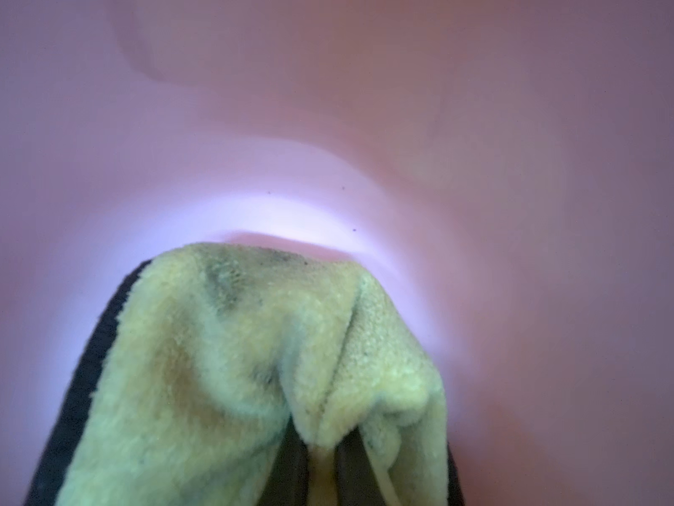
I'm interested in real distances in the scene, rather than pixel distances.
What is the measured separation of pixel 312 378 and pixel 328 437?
0.02 metres

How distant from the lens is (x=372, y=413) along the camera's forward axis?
0.10m

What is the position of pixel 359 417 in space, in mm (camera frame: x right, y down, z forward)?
(7, 49, 91)

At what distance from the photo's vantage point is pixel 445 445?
112 millimetres

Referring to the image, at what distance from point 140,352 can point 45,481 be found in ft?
0.12

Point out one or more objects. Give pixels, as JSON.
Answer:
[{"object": "cloth", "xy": [247, 359]}]

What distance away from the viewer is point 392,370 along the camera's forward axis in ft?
0.33

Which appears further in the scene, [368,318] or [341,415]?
[368,318]

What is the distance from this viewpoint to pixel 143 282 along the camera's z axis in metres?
0.10

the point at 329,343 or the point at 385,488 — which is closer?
the point at 385,488

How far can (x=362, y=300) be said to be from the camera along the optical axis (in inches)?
4.56

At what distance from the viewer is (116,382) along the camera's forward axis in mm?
80

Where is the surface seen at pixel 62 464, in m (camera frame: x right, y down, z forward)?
(-0.076, 0.055, 0.073)

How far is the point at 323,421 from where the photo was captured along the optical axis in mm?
87

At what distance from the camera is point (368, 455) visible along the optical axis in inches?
3.08

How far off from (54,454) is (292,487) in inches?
2.68
